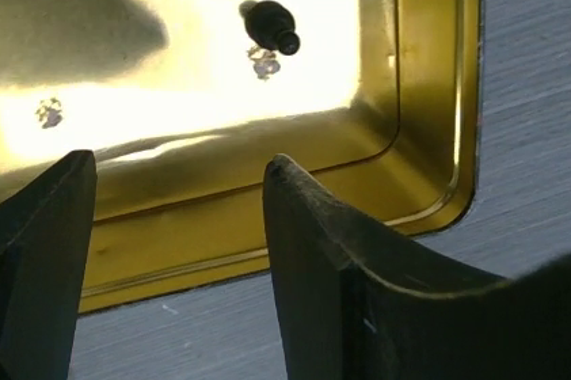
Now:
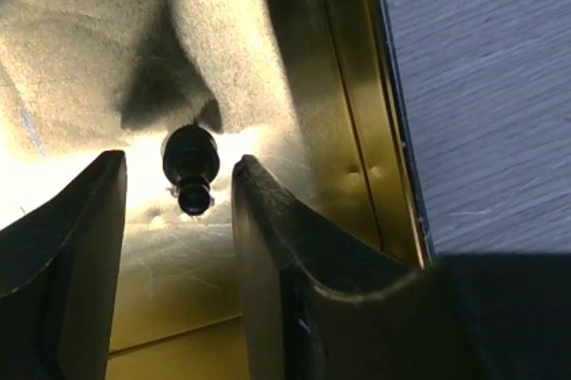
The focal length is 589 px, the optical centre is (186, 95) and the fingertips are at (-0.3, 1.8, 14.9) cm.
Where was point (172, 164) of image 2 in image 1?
[255, 26]
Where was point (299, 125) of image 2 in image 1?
[358, 7]
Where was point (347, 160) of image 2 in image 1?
[388, 44]
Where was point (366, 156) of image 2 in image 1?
[403, 42]
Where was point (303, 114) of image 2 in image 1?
out of view
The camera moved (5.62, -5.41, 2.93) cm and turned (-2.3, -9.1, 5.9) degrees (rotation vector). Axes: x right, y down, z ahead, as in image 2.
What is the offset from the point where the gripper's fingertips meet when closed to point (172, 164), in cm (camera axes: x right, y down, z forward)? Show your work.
Match in image 1: (255, 26)
Lens distortion: small
With the camera's turn undone = (255, 26) rotated by (2.3, 9.1, -5.9) degrees = (344, -13)
Parallax in y = -13 - 164 = -177 px
Pixels from centre = -13 - 95 = -108 px
Depth = (focal length · move down - pixels from centre · move ahead) / parallax = (589 · (-5.41) - (-108) · 2.93) / (-177) = (-3186.49 - (-316.44)) / (-177) = -2870.05 / (-177) = 16.2 cm
Right of the camera = (x - centre x) · depth / focal length = (172 - 186) · 16.2 / 589 = -0.4 cm
Down from the camera = (y - centre y) · depth / focal length = (164 - 95) · 16.2 / 589 = 1.9 cm
Offset = (right, down, depth) - fingertips = (-0.4, 1.9, 16.2) - (-0.3, 1.8, 14.9) = (-0.1, 0.1, 1.3) cm
Between the fingers? maybe
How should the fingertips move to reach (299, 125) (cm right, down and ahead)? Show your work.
Match in image 1: (358, 7)
Lens distortion: small
With the camera's turn undone = (358, 7) rotated by (2.3, 9.1, -5.9) degrees = (455, -47)
Parallax in y = -47 - 125 = -172 px
Pixels from centre = -47 - 95 = -142 px
Depth = (focal length · move down - pixels from centre · move ahead) / parallax = (589 · (-5.41) - (-142) · 2.93) / (-172) = (-3186.49 - (-416.06)) / (-172) = -2770.43 / (-172) = 16.1 cm
Right of the camera = (x - centre x) · depth / focal length = (299 - 186) · 16.1 / 589 = 3.1 cm
Down from the camera = (y - centre y) · depth / focal length = (125 - 95) · 16.1 / 589 = 0.8 cm
Offset = (right, down, depth) - fingertips = (3.1, 0.8, 16.1) - (-0.3, 1.8, 14.9) = (3.4, -1.0, 1.2) cm
Between the fingers? maybe
